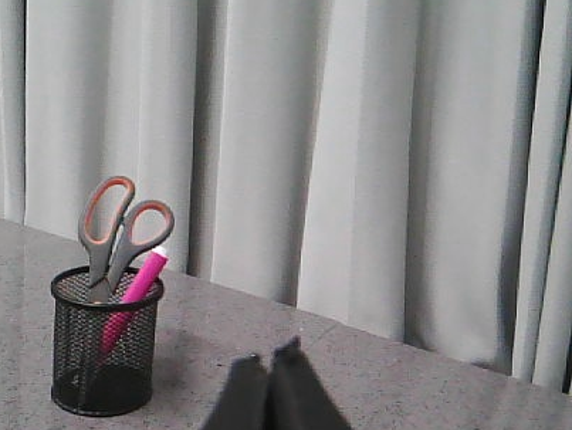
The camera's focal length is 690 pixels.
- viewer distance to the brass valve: No brass valve visible.
- pixel of the bin: (105, 348)
- lens-to-spot at pixel (473, 156) distance: 0.727 m.
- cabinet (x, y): No cabinet in this image.
